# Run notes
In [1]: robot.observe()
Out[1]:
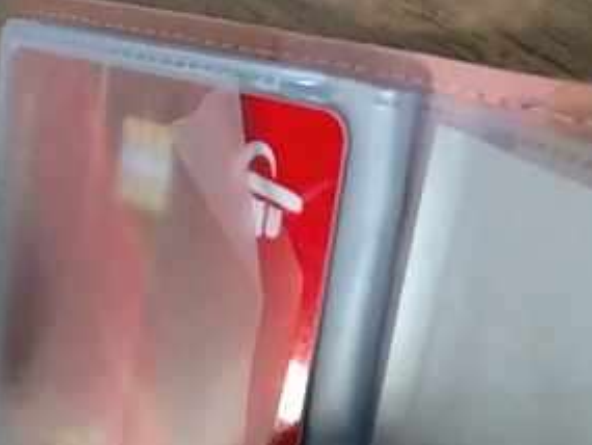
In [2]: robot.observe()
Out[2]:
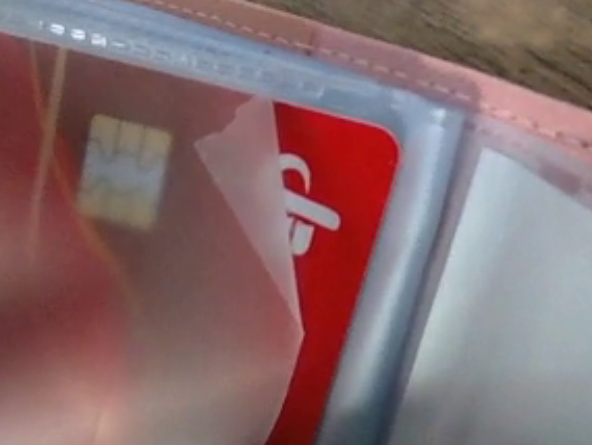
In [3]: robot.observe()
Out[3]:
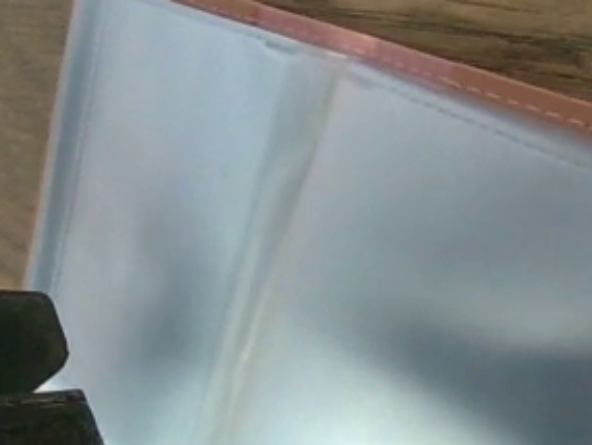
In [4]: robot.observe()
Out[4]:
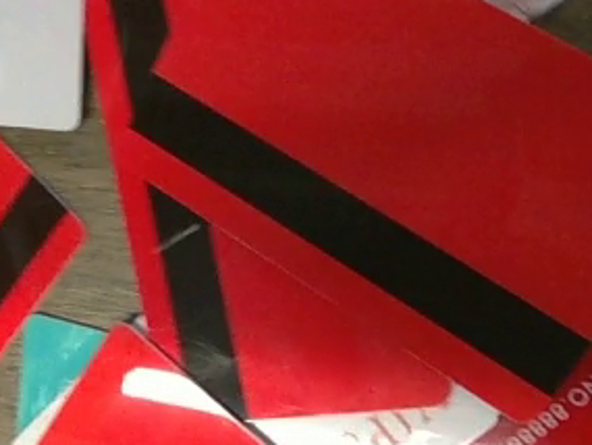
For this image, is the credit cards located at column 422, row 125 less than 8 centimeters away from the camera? No
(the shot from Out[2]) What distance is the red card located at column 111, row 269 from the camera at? 8.7 centimeters
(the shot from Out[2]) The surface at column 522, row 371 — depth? 7.5 centimeters
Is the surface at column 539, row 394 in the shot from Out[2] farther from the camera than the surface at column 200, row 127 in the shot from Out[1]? No
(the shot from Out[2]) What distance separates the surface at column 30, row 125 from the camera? 8.2 centimeters
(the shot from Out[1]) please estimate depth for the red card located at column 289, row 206 9.0 centimeters
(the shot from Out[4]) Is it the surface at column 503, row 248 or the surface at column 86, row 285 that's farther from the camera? The surface at column 86, row 285
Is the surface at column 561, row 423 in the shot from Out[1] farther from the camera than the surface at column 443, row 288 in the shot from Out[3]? No
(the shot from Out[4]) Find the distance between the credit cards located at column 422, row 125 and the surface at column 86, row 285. 7.2 centimeters
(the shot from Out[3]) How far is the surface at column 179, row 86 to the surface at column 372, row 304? 5.8 centimeters
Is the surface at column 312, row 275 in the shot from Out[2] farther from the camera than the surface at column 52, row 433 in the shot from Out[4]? No
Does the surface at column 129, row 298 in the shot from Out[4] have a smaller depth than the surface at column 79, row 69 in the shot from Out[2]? No
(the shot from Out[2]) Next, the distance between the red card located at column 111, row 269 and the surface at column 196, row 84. 2.2 centimeters
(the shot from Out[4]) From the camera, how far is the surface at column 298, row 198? 13.9 centimeters
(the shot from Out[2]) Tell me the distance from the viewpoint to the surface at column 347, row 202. 8.4 centimeters
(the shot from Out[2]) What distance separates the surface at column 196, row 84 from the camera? 8.1 centimeters
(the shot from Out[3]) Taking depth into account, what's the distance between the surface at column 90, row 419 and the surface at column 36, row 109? 10.4 centimeters
